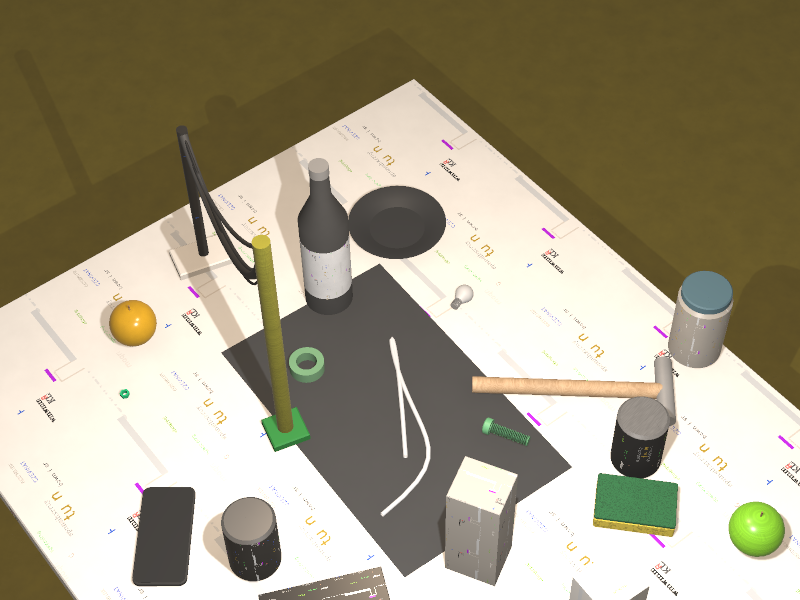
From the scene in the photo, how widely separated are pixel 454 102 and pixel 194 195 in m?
1.79

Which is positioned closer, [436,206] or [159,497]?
[159,497]

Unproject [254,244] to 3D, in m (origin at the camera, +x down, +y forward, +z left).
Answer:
(-0.070, 1.900, 0.184)

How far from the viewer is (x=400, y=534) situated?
212.9 cm

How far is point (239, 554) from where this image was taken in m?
2.03

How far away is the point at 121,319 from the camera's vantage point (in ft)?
7.54

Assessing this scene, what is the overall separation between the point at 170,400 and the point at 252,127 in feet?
5.88

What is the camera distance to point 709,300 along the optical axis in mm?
2198

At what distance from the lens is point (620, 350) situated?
2327 mm

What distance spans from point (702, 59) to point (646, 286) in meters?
1.86

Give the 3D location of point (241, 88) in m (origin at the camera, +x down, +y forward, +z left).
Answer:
(-0.571, 4.060, 0.428)

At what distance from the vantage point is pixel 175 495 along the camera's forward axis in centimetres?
216.5

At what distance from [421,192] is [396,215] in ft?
0.19

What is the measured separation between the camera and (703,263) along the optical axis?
3651 millimetres

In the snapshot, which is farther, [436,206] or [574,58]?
[574,58]

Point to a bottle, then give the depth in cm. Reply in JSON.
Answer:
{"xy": [324, 245], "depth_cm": 224.7}

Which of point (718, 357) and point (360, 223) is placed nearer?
point (718, 357)

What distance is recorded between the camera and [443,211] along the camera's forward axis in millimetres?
2488
